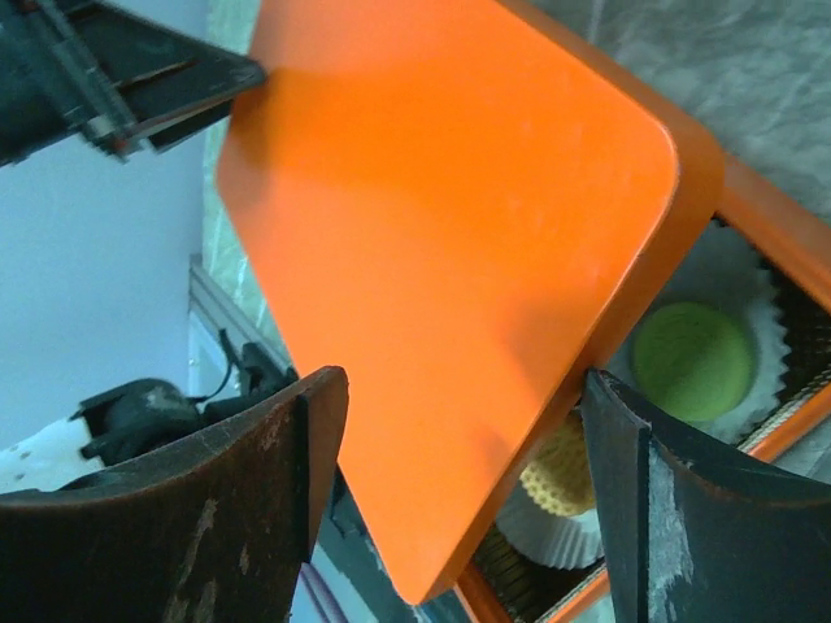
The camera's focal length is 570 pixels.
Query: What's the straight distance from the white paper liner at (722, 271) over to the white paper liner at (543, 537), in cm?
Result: It's about 14.3 centimeters.
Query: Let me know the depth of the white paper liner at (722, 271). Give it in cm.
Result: Maybe 19.7 centimeters.
